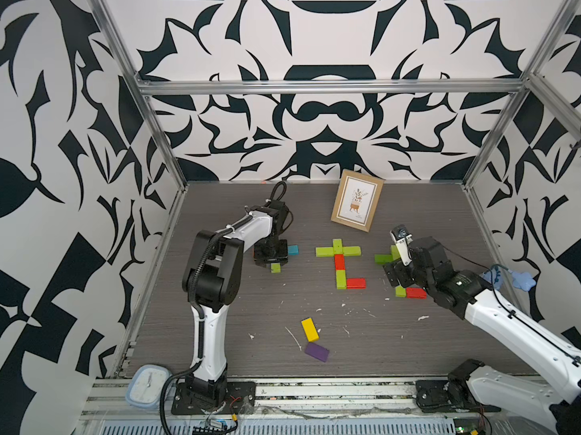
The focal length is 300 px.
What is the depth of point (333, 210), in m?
1.081
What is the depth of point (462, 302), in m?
0.546
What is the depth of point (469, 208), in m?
1.189
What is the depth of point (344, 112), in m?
1.035
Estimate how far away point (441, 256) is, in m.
0.609
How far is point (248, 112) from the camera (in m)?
1.031
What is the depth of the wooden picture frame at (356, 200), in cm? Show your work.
Real size ≈ 19.5 cm
Opposite edges: (348, 226), (364, 173)
Size in the image = √((364 - 348)² + (226 - 173)²) = 55 px
Distance = focal length · real size / size in the image = 300 · 19.5 / 55 = 106.4 cm
